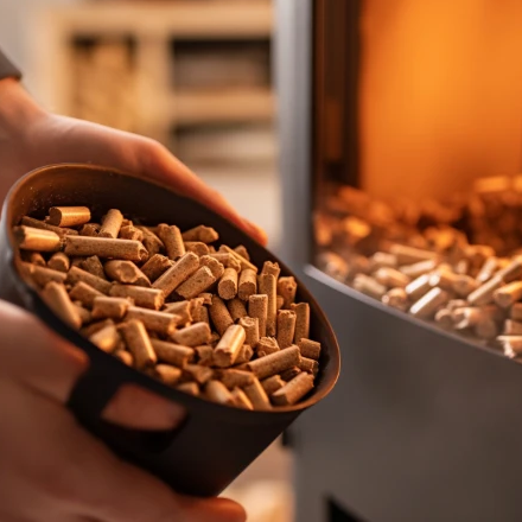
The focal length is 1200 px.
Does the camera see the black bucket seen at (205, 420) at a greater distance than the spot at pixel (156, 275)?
No
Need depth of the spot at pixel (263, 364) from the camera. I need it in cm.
Roughly 51.9 cm
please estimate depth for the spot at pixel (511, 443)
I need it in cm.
Roughly 61.4 cm
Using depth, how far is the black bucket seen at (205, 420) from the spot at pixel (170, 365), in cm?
Roughly 3.2 cm
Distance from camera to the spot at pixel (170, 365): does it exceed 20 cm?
Yes
